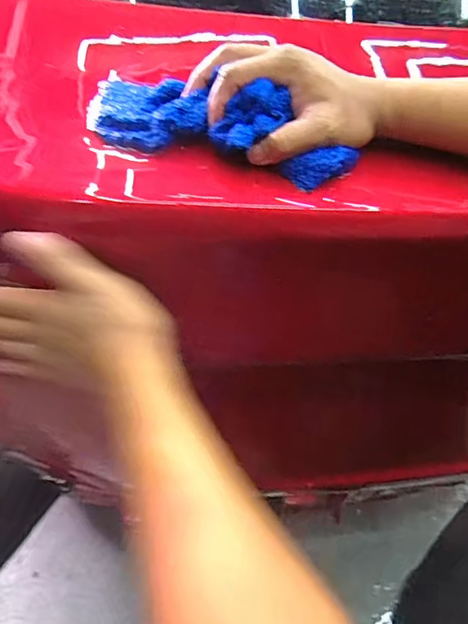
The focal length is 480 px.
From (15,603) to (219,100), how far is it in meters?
1.203

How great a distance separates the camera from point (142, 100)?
404mm

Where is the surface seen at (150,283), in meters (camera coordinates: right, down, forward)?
(-0.070, -0.029, 0.401)

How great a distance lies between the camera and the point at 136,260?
0.386 metres

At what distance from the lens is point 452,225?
0.374m

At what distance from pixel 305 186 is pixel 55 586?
116.0 centimetres

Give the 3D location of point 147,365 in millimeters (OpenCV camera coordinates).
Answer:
(-60, 31, 341)

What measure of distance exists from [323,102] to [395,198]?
11.1 centimetres

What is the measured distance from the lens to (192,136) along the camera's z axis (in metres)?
0.366

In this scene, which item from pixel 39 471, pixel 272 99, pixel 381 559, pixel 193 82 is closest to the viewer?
pixel 272 99

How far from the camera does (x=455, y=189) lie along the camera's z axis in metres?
0.389

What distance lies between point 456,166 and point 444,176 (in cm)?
1.2

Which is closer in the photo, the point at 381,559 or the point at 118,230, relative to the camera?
the point at 118,230

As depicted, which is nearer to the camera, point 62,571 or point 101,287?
point 101,287

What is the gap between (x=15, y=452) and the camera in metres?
0.703

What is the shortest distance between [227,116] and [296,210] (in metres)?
0.092

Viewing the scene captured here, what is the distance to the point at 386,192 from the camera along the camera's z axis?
40.0 centimetres

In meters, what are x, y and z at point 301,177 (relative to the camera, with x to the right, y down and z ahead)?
(0.051, -0.106, 0.352)

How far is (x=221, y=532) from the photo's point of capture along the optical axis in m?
0.288

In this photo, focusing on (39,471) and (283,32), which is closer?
(283,32)

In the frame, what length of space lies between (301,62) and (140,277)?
0.213 m

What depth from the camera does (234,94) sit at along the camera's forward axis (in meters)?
0.347

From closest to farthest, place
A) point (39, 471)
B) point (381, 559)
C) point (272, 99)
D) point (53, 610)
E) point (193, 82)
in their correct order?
point (272, 99) → point (193, 82) → point (39, 471) → point (53, 610) → point (381, 559)
